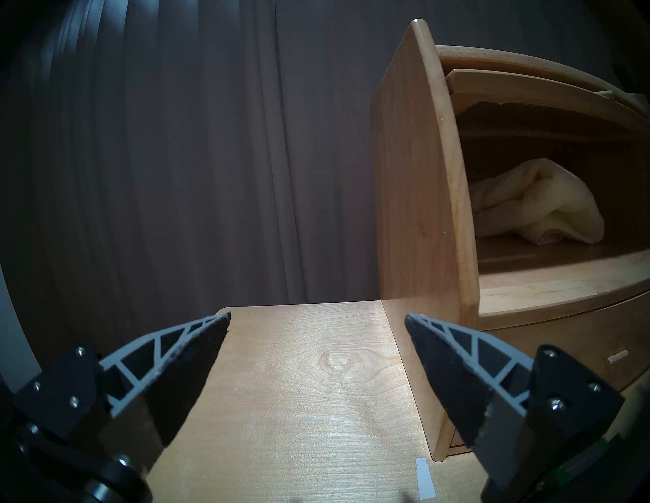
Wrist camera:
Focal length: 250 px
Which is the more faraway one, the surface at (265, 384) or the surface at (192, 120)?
the surface at (192, 120)
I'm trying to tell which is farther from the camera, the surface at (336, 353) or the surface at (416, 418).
the surface at (336, 353)
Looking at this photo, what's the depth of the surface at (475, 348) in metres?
~0.071 m
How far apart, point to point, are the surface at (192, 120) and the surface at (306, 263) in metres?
~0.778 m
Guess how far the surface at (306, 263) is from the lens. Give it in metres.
~1.078 m
